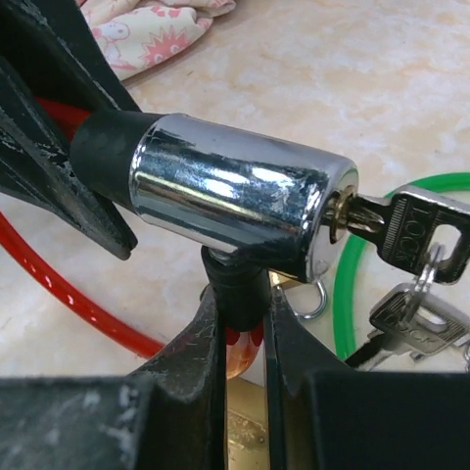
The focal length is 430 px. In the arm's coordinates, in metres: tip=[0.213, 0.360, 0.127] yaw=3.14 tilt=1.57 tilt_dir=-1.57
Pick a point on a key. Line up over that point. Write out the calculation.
Key: at (423, 236)
Going straight down, the gripper lands at: (268, 405)
Offset right in the image ≈ 0.034 m
Offset up in the image ≈ -0.034 m (as if seen from straight overhead; perspective puts the point's pixel above the landing spot)
Image right, in the arm's axes = (cos(yaw), sin(yaw)) = (cos(3.14), sin(3.14)) = (-1.000, 0.002)
Image up, in the arm's axes = (-sin(yaw), cos(yaw)) = (-0.002, -1.000)
Move = offset right * image right + offset up * image up = 0.034 * (-1.000, 0.002) + (-0.034) * (-0.002, -1.000) = (-0.034, 0.034) m
New position = tip + move = (0.213, 0.360) + (-0.034, 0.034) = (0.179, 0.394) m
Distance to move = sqrt((-0.034)^2 + 0.034^2) = 0.048 m
Lined up before moving (within 0.02 m)? 0.048 >= 0.02, so no
